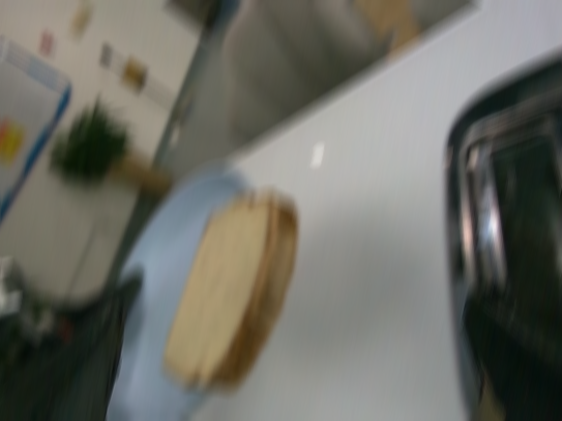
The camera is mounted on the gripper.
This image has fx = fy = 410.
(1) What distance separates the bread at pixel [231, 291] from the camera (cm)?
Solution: 19.2
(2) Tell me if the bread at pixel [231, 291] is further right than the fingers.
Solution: no
